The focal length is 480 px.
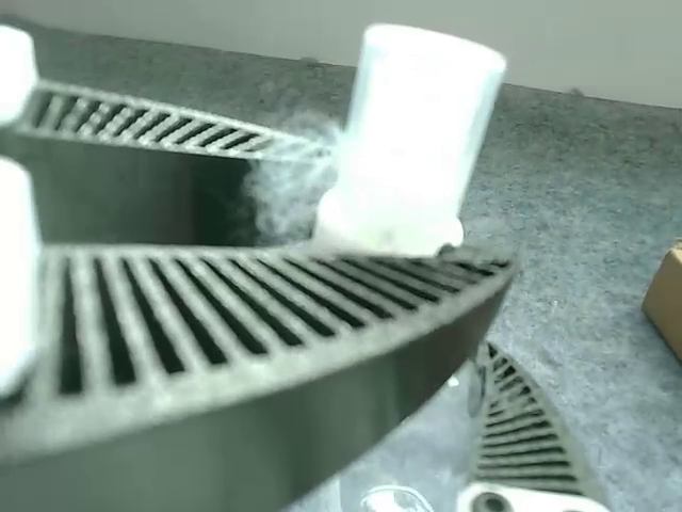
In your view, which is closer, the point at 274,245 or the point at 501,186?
the point at 274,245

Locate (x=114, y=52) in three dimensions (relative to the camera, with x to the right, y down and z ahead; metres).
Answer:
(-0.255, -0.218, 0.515)

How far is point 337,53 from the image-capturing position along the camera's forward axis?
46.3 centimetres

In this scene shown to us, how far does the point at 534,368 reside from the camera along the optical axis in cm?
22.0

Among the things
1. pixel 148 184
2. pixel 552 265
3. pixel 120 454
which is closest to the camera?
pixel 120 454

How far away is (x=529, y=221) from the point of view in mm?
293

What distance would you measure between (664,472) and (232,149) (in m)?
0.200

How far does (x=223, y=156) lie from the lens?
0.087 metres

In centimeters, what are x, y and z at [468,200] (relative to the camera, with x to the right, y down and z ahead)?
(7.5, -3.7, 31.1)

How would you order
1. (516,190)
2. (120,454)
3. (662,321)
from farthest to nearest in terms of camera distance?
(516,190)
(662,321)
(120,454)

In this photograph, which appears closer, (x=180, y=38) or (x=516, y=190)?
(x=516, y=190)

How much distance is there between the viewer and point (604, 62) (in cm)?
38.2

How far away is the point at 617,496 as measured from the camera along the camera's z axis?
0.180 meters

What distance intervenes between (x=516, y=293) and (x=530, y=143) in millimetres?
151

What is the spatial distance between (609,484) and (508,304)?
0.091m

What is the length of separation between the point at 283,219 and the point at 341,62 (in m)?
0.419

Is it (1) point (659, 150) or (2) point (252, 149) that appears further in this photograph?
(1) point (659, 150)

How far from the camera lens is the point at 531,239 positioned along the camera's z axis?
28.1 cm

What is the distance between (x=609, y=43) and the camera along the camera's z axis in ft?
1.217

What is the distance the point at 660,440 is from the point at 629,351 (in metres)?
0.043

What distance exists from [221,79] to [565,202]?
32.8 centimetres

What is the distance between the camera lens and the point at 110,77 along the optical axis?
47.1 centimetres

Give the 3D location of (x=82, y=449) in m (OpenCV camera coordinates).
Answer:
(-0.022, 0.016, 0.039)
